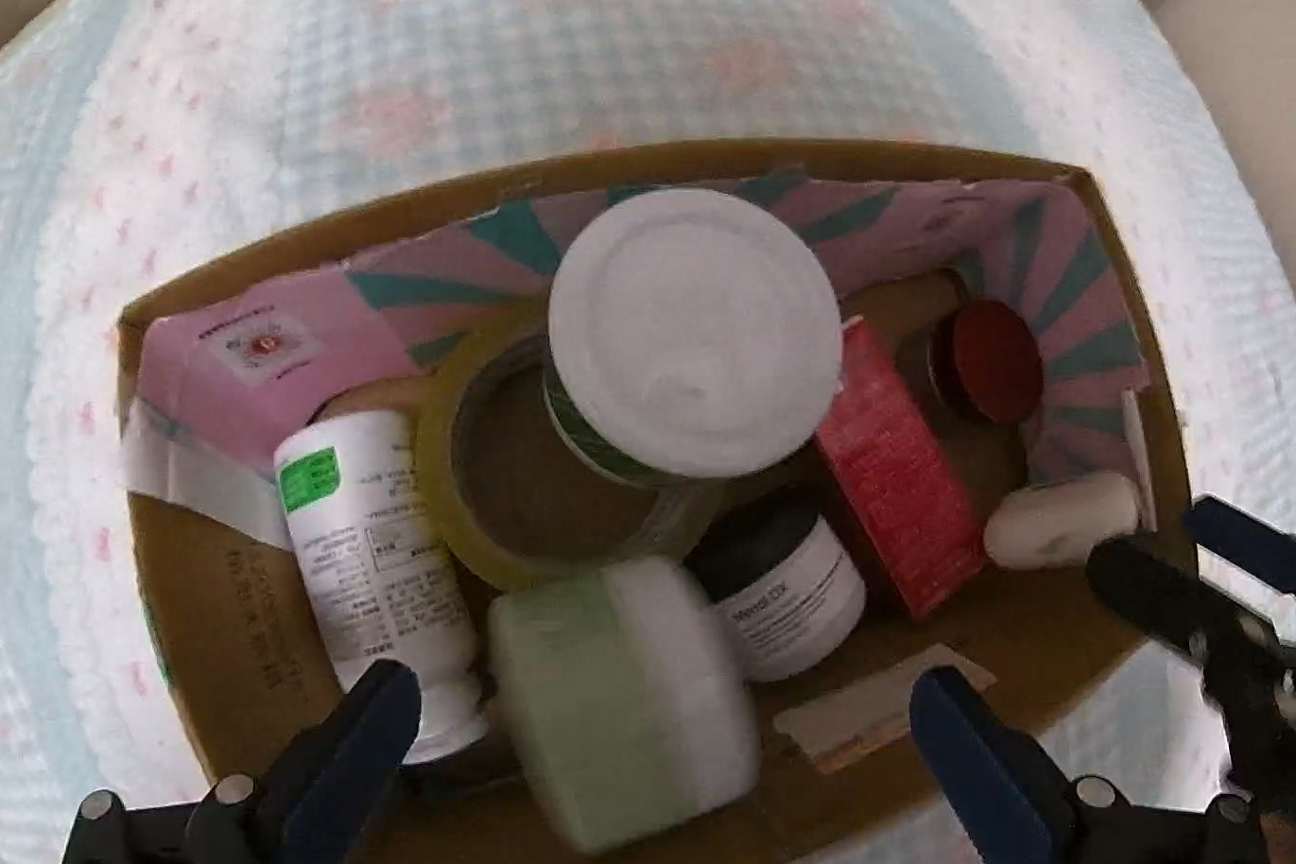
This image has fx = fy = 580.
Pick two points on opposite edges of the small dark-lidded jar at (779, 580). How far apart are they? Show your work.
Real span: about 5.8 cm
Endpoints: (739, 507), (822, 660)
Apparent span = sqrt((822 - 739)^2 + (660 - 507)^2) = 174 px
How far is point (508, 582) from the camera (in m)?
0.17
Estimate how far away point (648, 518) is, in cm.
19.3
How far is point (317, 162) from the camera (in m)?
0.19
